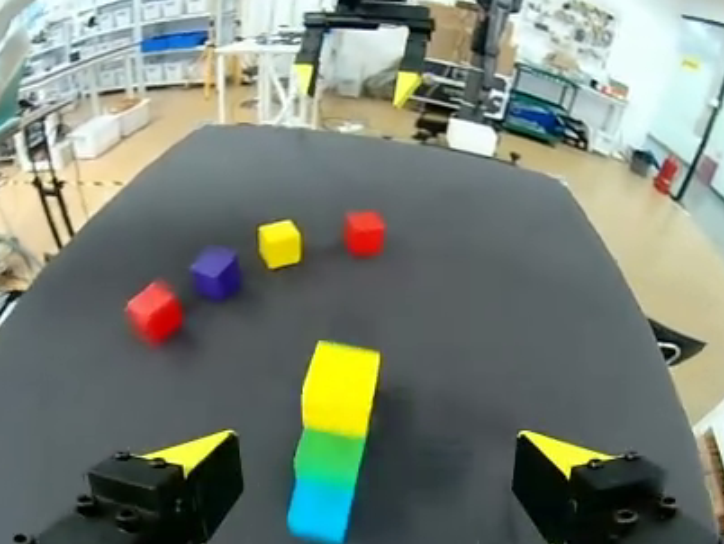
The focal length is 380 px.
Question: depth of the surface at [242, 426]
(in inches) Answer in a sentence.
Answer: The z-distance from the camera to the surface at [242, 426] is 8.9 inches.

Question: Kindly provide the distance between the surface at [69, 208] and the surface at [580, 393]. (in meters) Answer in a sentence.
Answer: The straight-line distance between the surface at [69, 208] and the surface at [580, 393] is 2.549 meters.

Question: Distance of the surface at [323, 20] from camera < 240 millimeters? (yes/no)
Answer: no

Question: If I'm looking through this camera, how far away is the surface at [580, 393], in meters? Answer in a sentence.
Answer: The surface at [580, 393] lies at roughly 0.267 meters from the camera.

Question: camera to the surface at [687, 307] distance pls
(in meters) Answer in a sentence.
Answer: The surface at [687, 307] is at a depth of 1.703 meters.

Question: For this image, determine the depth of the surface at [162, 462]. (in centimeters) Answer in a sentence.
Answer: Looking through the camera, the surface at [162, 462] is about 7.2 centimeters away.

